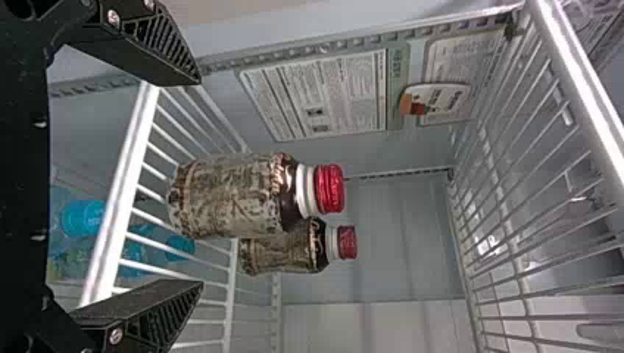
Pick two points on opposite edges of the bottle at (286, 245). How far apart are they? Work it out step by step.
Physical span ≈ 12.5 cm
Endpoints: (240, 247), (355, 244)
Span in pixels = sqrt((355 - 240)^2 + (247 - 244)^2) = 115 px
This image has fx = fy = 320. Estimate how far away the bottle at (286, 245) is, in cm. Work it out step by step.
Depth = focal length * physical span / span in pixels = 320 * 12.5 / 115 = 34.8 cm
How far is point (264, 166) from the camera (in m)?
0.23
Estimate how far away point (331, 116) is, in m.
0.37
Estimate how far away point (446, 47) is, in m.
0.28
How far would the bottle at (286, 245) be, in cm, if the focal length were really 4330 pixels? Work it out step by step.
Depth = focal length * physical span / span in pixels = 4330 * 12.5 / 115 = 470.7 cm
